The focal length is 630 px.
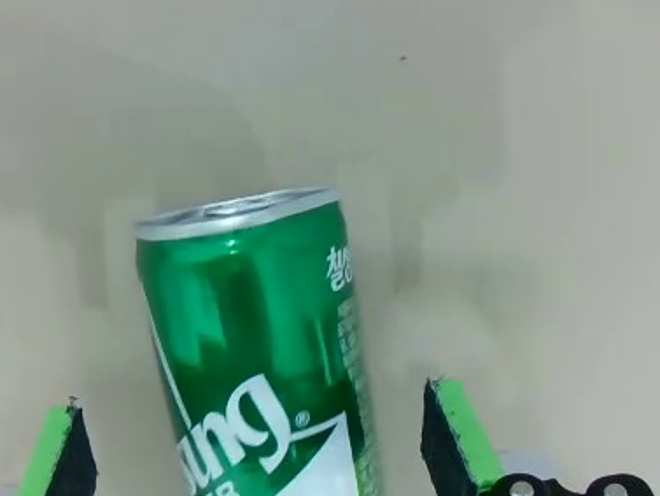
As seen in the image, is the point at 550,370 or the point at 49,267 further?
the point at 550,370

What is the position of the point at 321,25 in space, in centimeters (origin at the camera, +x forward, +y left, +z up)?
(17.4, 0.2, 6.4)

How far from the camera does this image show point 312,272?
13.3cm

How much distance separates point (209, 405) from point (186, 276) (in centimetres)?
2.9

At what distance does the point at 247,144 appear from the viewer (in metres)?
0.177

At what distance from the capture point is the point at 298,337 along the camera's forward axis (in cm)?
13.2

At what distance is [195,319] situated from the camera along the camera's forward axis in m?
0.129

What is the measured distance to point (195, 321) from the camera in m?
0.129

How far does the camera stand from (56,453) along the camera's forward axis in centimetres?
11.0

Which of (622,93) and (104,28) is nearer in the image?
(104,28)

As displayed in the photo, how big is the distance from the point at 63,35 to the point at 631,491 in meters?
0.181

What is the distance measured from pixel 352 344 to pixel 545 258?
0.081 metres

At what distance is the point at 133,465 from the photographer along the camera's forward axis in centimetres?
18.8

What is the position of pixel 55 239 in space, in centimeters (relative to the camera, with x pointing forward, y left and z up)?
(17.4, 8.1, 0.2)

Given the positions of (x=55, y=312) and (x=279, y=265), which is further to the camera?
(x=55, y=312)

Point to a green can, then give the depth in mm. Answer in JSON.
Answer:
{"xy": [263, 410], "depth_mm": 132}

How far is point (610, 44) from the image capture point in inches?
7.26

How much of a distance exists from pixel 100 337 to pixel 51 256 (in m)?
0.029
